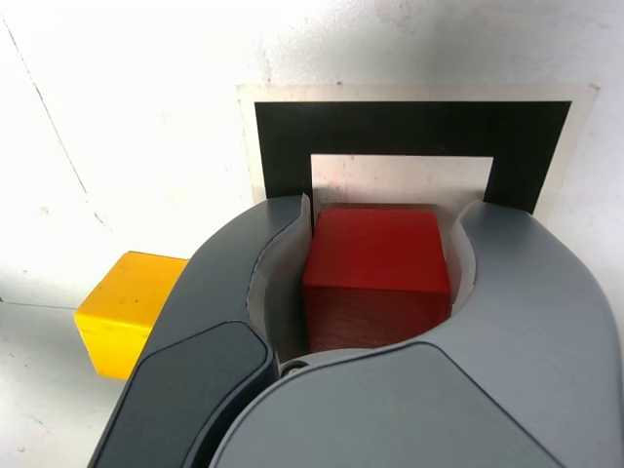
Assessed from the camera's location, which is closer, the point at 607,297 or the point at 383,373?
the point at 383,373

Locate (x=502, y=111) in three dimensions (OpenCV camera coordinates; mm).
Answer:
(60, -38, 117)

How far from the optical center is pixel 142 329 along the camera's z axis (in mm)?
142

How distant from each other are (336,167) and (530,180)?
0.066 m

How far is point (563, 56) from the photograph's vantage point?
0.348 feet

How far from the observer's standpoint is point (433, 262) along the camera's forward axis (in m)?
0.111

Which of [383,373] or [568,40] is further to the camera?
[568,40]

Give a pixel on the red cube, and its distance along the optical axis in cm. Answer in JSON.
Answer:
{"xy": [377, 274], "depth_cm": 10.9}

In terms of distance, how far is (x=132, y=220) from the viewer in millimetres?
164

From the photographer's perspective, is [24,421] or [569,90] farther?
[24,421]

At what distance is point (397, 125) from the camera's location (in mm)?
124

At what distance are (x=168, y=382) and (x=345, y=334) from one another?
63 millimetres

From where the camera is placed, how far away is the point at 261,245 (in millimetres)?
96

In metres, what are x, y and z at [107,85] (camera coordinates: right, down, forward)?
(-0.069, -0.051, 0.130)

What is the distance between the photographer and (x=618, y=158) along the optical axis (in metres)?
0.120

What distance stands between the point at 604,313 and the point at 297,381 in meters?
0.056

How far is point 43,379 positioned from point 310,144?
25.8 centimetres

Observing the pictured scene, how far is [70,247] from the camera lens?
17.9 cm

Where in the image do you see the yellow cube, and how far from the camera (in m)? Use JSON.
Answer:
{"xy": [128, 310], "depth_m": 0.147}
